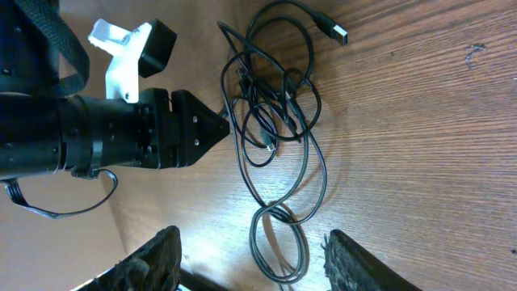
**Question:** For the flat metal plug seen at (335,32), what's the left/right correction for the gripper?
**Answer:** Right by 62 millimeters.

**Question:** how far till the fingertips are even with the flat metal plug seen at (335,32)
**Answer:** Roughly 153 millimeters.

